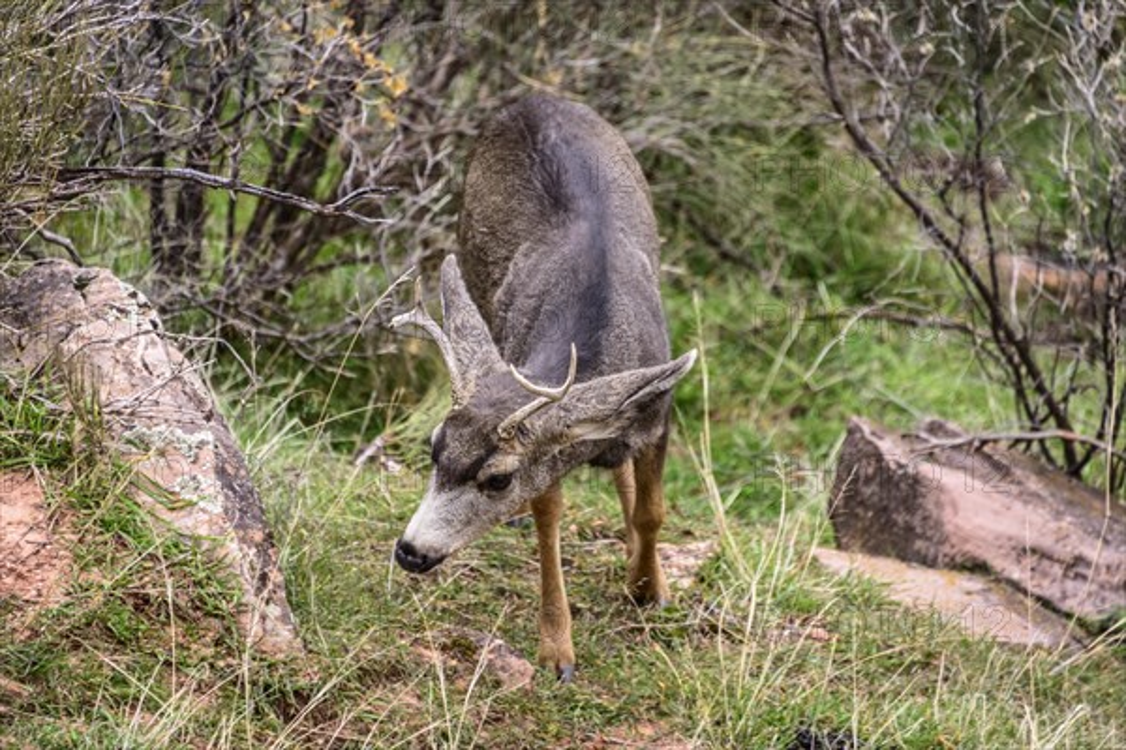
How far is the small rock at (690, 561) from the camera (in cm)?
1324.2
